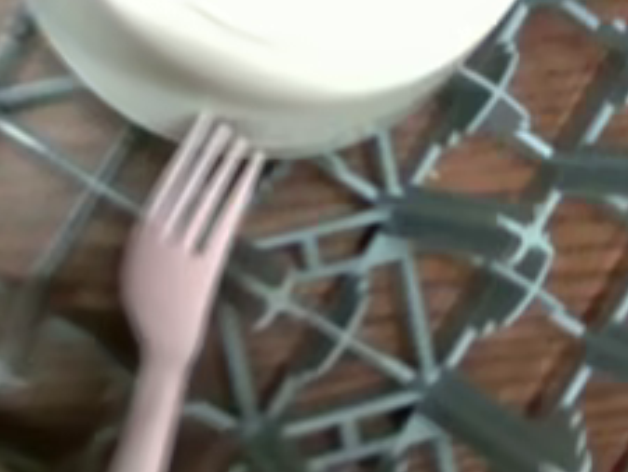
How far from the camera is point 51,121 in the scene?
231 mm

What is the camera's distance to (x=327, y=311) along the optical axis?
0.26 meters

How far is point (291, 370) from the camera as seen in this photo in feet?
0.84

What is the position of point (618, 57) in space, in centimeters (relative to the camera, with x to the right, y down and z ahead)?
(8.3, -4.9, 26.2)

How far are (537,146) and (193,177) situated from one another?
119 mm

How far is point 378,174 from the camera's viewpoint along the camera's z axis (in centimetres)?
25.1

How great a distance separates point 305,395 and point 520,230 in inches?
4.01

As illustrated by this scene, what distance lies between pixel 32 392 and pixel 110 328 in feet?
0.09

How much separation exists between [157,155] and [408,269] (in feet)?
0.25

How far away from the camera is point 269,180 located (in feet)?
0.80

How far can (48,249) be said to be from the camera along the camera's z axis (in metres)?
0.23

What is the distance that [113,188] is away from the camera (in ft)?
0.77

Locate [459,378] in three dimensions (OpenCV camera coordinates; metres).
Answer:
(0.039, 0.039, 0.254)

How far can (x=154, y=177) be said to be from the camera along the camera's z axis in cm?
23.5

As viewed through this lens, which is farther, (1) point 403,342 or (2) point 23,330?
(1) point 403,342

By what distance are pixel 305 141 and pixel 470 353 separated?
103mm

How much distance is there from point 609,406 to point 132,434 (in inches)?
6.05

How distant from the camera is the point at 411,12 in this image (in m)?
0.17

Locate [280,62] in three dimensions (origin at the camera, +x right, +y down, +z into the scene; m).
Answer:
(-0.006, -0.031, 0.164)
